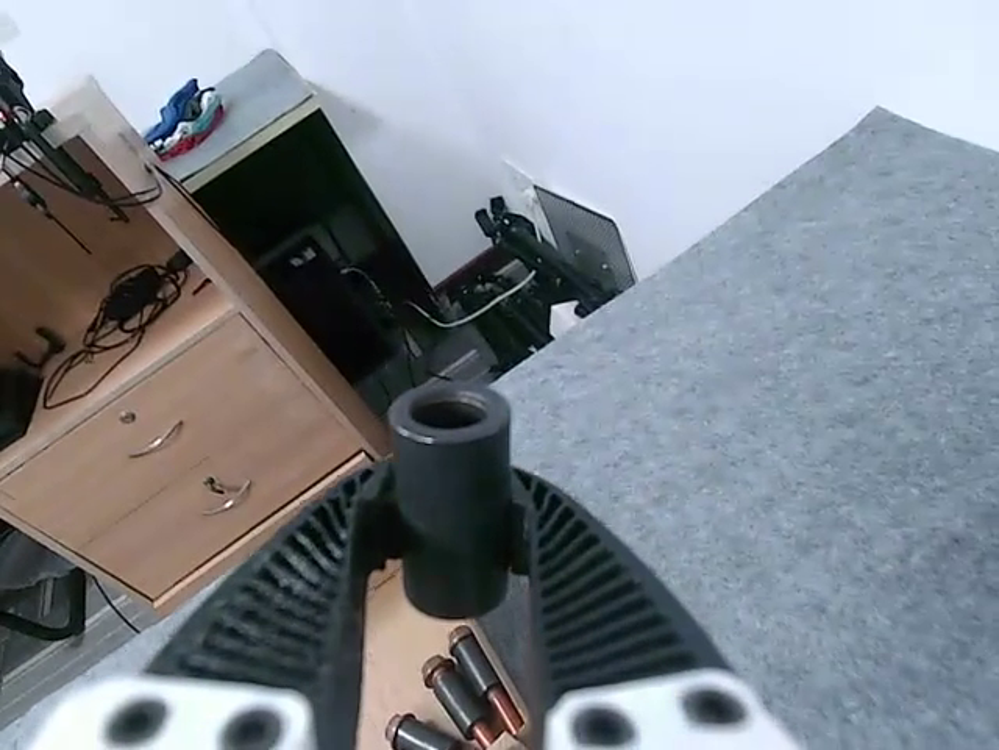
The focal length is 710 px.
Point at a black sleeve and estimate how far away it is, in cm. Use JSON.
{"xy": [450, 494], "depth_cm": 11.5}
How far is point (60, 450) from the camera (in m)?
1.14
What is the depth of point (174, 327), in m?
1.16
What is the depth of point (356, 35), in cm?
136.4
